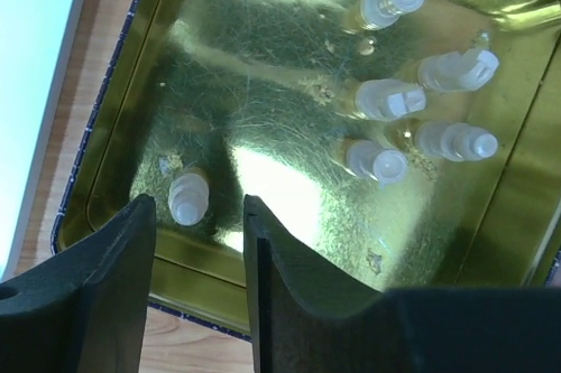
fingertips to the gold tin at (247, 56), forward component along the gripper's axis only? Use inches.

3.2

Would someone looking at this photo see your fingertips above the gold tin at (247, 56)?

no

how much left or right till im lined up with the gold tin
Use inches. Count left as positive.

-0.7

